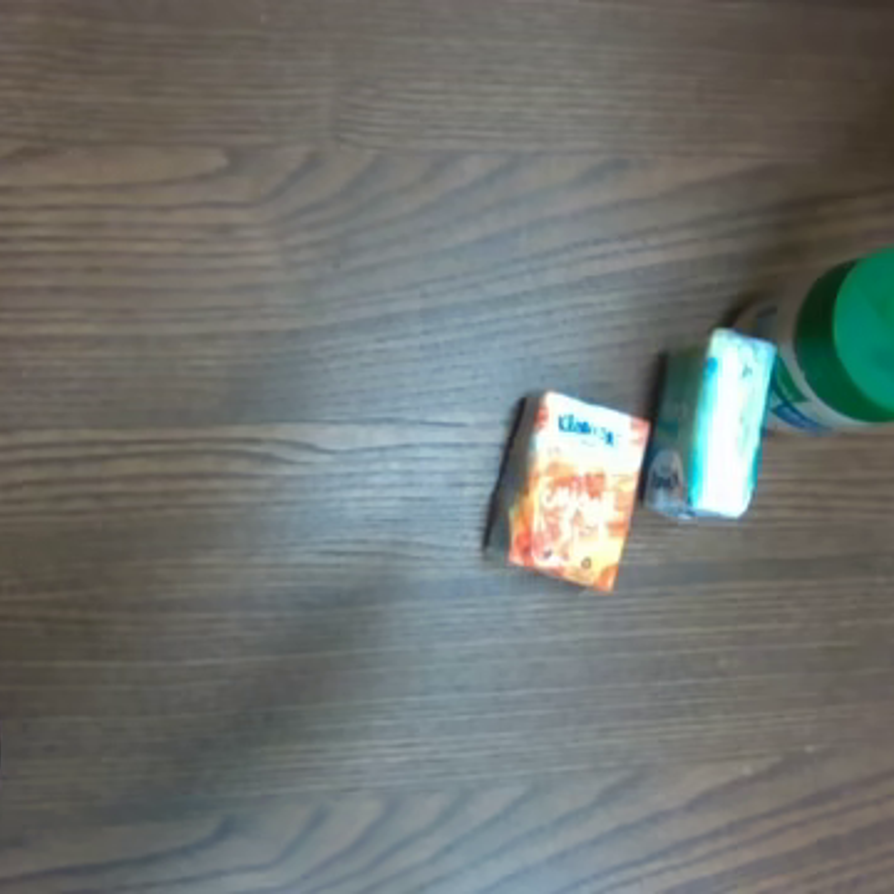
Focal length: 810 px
Quick question, how long is the pale green packet? Give it in centimeters. Just the number.
Answer:
8
Could you tell me whether the orange box would fit into a gap 3 centimetres wide? (Y/N)
Answer:
N
I'm curious how wide the pale green packet is. Give it in centimeters. Just the number.
Answer:
5
What's the 3D distance the orange box at (572, 475) to the pale green packet at (704, 450)? Give it in centimeters. Just the number.
Answer:
5
Looking at this photo, what's the depth of the pale green packet? Give it in centimeters. Just the number.
Answer:
32
